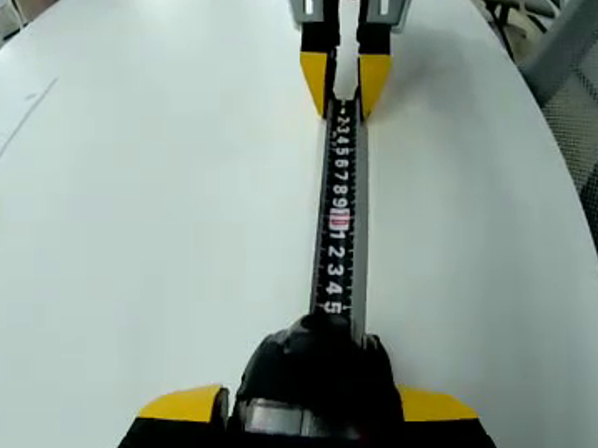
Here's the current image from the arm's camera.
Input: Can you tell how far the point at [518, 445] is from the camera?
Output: About 4.8 in.
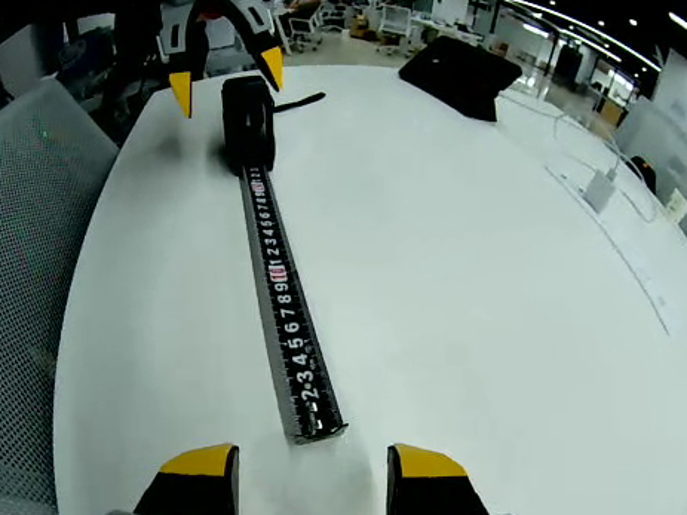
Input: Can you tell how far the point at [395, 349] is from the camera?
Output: About 6.8 in.
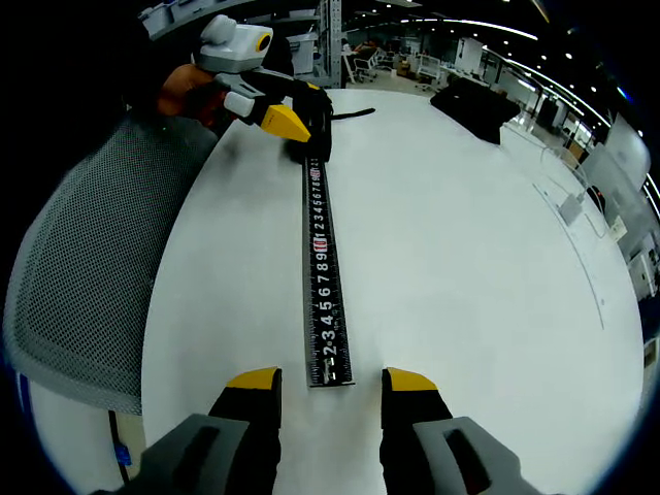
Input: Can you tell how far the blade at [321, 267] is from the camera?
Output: About 6.1 in.
